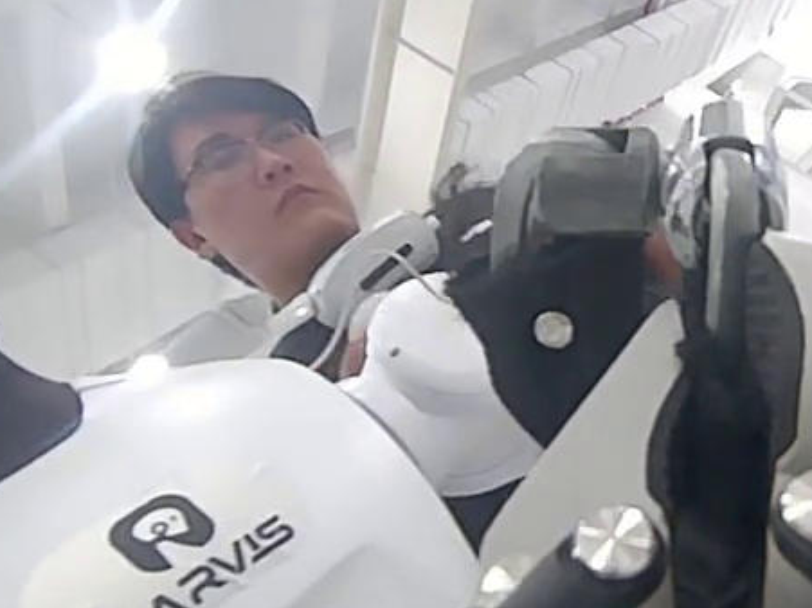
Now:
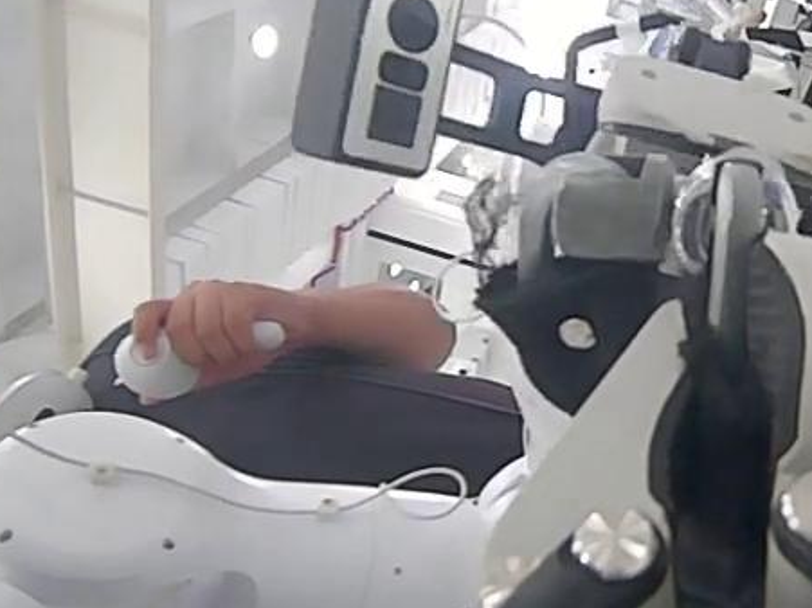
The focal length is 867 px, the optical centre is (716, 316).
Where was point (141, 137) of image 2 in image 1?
[463, 2]
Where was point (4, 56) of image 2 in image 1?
out of view
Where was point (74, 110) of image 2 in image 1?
out of view
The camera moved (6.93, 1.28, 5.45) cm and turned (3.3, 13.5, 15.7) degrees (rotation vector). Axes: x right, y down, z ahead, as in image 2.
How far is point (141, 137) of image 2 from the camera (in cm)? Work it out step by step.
In image 1: (463, 2)
Lens distortion: too large to triangulate
Depth by eye ~ 475.5 cm
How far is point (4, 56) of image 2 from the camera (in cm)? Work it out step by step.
In image 1: out of view, so can't triangulate
Depth by eye ~ 438.0 cm
